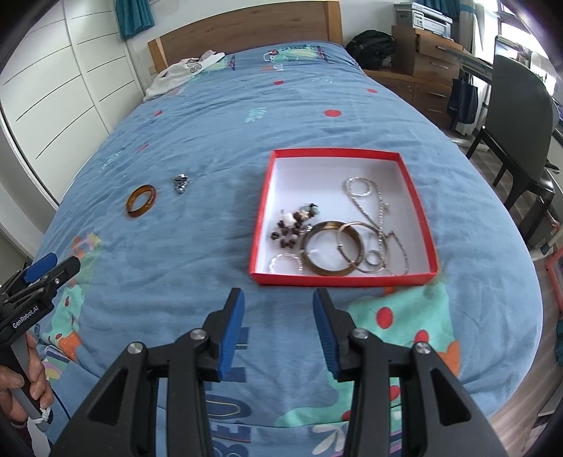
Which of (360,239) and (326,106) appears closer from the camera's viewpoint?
(360,239)

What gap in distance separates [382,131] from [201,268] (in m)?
0.435

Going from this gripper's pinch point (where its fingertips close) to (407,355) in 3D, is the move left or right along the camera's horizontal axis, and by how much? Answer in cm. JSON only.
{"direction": "right", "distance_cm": 5.1}

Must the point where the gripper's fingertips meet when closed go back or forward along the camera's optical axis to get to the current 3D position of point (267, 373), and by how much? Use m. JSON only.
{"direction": "forward", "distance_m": 0.056}

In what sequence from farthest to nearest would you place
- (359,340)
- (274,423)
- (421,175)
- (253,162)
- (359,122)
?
(359,122) → (253,162) → (421,175) → (274,423) → (359,340)

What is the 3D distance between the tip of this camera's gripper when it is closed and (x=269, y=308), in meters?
0.105

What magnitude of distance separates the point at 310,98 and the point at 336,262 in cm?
52.9

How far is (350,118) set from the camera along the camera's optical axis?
43.7 centimetres

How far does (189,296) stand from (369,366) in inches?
9.17

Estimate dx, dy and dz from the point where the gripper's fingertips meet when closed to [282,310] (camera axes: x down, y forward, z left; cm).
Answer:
(4.2, 9.3, -0.4)

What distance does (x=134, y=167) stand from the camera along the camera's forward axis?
45.7 cm

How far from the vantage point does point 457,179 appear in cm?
28.3

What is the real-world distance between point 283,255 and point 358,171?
7.33 inches

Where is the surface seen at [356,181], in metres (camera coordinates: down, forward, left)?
(-0.085, 0.310, -0.120)

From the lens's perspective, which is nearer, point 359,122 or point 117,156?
point 359,122

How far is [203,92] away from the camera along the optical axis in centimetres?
77.6

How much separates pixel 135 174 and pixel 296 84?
2.040ft

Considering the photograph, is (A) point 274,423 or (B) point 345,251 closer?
(A) point 274,423

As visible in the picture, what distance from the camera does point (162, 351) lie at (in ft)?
0.212

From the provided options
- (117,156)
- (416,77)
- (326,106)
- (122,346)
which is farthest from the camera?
(416,77)

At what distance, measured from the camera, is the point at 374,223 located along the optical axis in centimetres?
26.5

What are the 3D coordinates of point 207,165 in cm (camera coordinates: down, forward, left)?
(-14.0, 39.0, 13.7)

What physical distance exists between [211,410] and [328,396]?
12.7 cm

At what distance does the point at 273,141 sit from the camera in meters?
0.405

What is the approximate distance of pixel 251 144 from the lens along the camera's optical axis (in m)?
0.410

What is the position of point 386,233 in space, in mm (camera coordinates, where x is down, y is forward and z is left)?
(-4, 255, -140)

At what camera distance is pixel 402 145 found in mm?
347
